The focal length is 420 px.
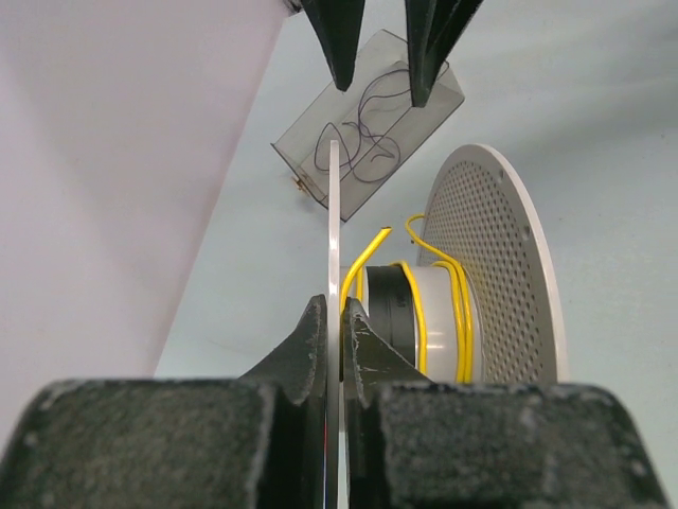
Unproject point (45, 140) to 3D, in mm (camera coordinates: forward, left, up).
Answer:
(549, 399, 157)

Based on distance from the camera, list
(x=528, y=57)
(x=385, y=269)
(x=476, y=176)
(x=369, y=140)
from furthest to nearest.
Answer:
(x=369, y=140) > (x=528, y=57) > (x=385, y=269) > (x=476, y=176)

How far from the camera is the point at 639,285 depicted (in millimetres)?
350

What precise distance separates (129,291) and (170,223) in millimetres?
128

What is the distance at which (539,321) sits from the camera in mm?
123

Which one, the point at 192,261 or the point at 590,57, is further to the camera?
the point at 192,261

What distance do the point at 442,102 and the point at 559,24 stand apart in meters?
0.161

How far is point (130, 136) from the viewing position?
637 millimetres

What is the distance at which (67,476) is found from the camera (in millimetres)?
30

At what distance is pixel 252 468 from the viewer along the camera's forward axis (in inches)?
1.27

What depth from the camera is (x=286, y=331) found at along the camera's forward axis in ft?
1.822

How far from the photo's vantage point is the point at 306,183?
0.570 metres

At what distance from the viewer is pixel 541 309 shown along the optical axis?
122mm

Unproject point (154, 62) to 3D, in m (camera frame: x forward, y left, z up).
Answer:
(0.662, 0.305, 0.316)

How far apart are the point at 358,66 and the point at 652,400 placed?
1.777 feet

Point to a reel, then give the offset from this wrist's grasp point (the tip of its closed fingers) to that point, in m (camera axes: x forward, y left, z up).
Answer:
[497, 265], offset (0.003, -0.059, 0.015)

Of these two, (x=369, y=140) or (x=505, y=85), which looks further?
(x=369, y=140)

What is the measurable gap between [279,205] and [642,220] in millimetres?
469
